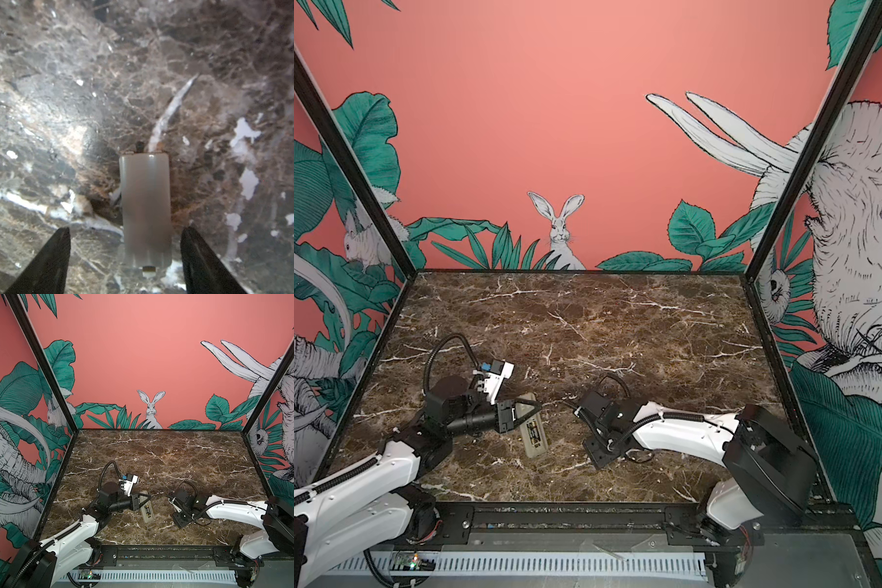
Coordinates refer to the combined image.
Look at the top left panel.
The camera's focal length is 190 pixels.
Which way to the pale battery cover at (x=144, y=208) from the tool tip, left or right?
right
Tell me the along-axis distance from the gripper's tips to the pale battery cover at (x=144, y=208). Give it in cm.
about 0.8 cm
